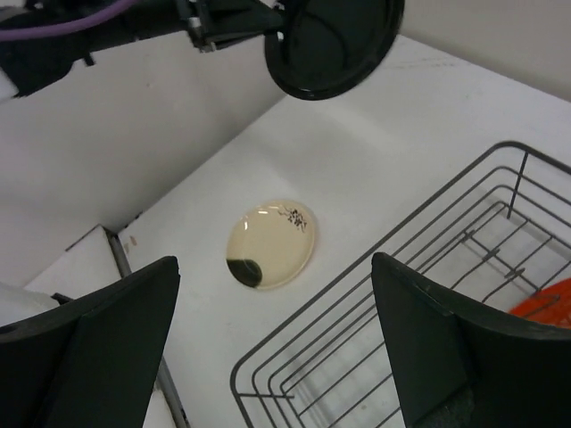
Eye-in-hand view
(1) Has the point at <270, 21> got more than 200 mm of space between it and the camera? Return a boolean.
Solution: True
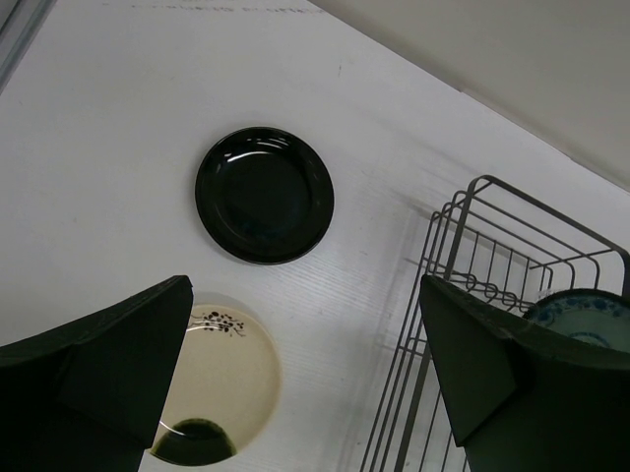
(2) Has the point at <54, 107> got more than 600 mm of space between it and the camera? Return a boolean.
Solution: False
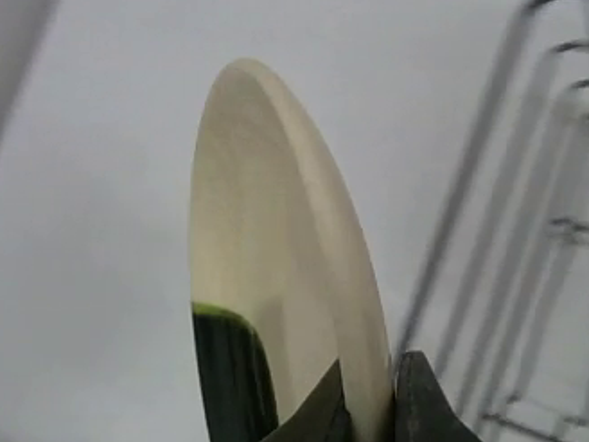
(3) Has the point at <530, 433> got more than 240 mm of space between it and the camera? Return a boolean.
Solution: True
